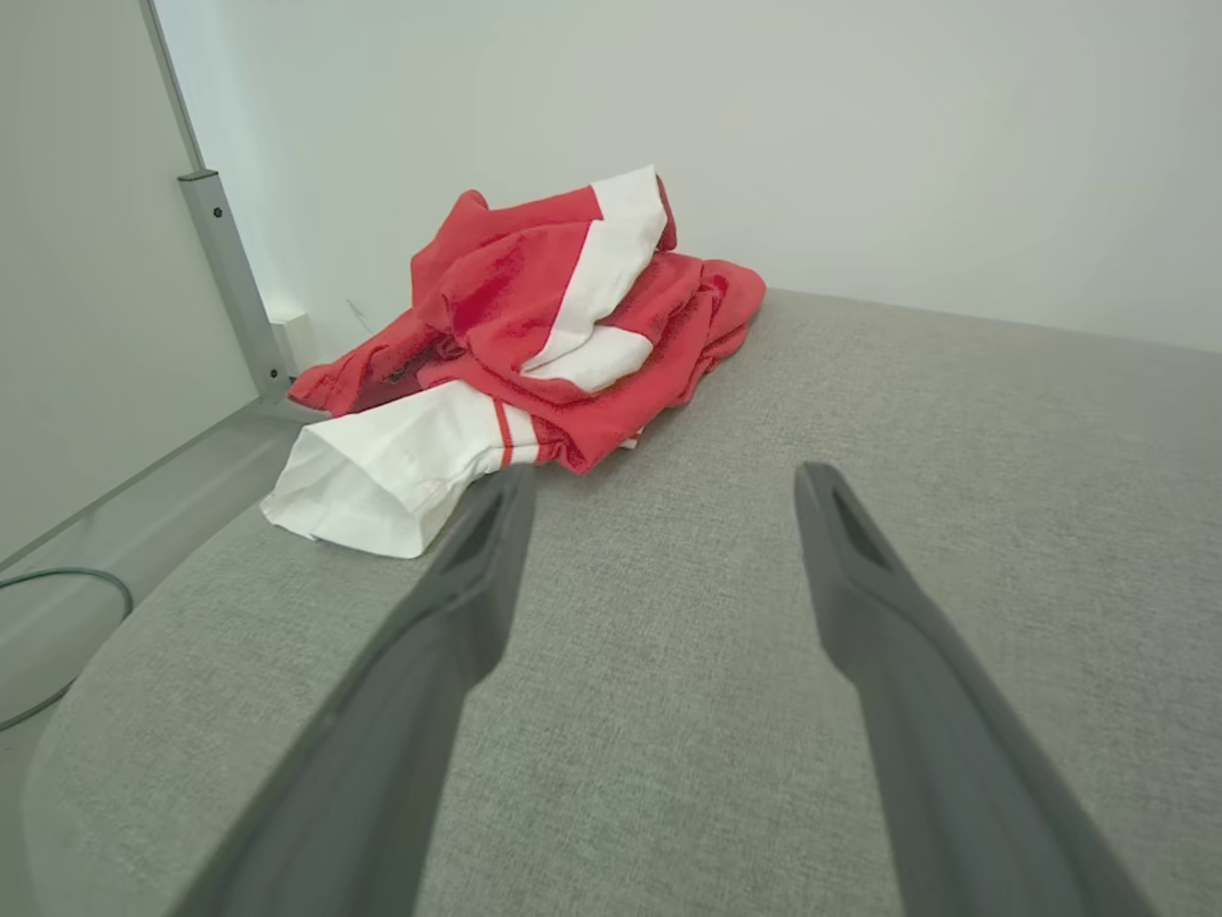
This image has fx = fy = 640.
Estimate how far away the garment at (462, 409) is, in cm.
30.1
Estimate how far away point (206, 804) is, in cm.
20.0
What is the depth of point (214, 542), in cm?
28.9
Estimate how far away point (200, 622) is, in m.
0.252
